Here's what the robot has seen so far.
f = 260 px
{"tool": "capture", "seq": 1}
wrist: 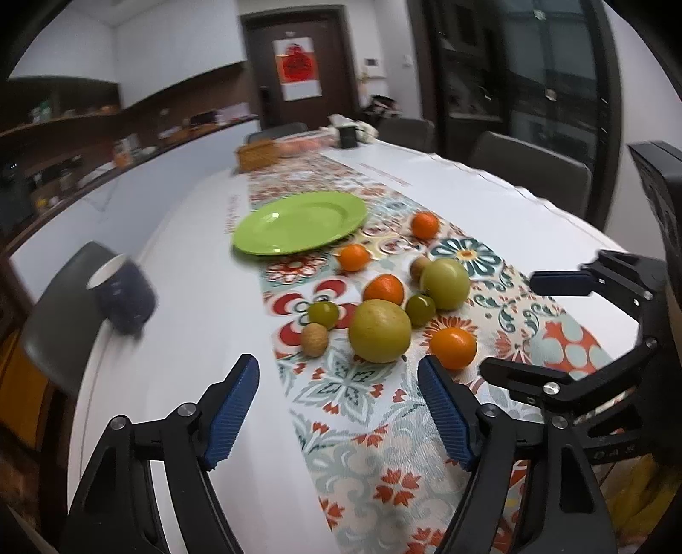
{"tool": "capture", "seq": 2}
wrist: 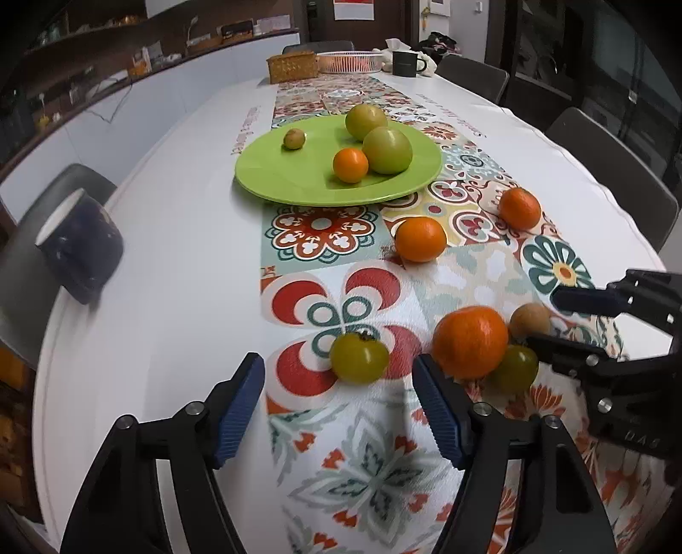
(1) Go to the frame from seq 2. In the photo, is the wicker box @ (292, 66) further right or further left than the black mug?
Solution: left
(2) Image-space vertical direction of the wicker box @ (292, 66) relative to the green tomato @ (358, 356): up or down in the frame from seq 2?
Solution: up
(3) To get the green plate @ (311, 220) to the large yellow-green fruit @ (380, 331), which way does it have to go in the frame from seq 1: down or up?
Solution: down
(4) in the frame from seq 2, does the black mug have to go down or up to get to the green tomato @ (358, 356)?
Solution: down
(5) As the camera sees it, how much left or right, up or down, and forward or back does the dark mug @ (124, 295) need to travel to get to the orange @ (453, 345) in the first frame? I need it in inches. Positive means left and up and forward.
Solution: [-13.8, -1.3, -2.9]
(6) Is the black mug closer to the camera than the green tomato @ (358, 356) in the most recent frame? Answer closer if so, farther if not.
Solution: farther
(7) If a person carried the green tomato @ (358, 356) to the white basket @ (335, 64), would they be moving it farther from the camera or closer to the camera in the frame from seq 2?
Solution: farther
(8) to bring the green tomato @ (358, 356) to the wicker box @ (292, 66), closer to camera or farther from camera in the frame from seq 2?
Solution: farther
